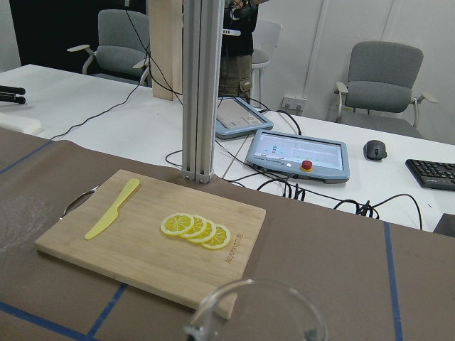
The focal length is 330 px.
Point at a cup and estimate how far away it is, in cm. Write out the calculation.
Location: (258, 309)
Endpoints: (196, 309), (316, 309)
Size in pixels = 316 - 196 = 120 px
Physical size ~ 17.5 cm
Depth = focal length * physical size / size in pixels = 330 * 17.5 / 120 = 48.1 cm
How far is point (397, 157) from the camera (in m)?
1.094
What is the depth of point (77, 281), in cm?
49.4
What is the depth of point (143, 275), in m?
0.491
